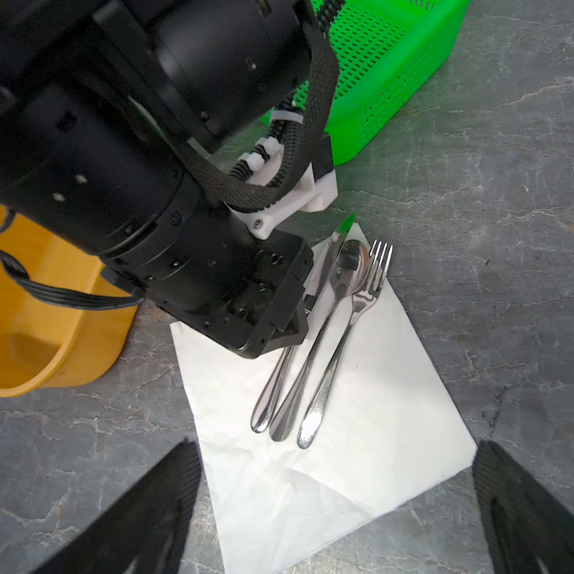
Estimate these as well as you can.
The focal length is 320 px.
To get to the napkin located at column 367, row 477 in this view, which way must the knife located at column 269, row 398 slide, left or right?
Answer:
right
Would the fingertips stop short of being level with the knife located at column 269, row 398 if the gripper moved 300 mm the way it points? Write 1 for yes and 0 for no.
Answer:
0
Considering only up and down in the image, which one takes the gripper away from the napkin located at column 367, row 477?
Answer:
up
